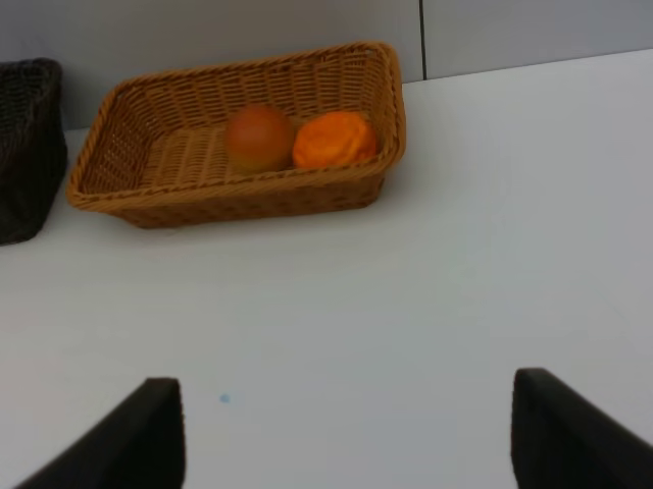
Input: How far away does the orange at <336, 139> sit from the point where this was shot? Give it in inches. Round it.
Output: 20
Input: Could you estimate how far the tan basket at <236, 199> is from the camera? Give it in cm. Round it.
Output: 51
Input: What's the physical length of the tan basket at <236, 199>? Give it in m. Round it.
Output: 0.29
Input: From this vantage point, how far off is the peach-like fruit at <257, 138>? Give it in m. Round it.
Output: 0.55
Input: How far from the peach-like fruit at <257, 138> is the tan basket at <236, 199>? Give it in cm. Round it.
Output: 7
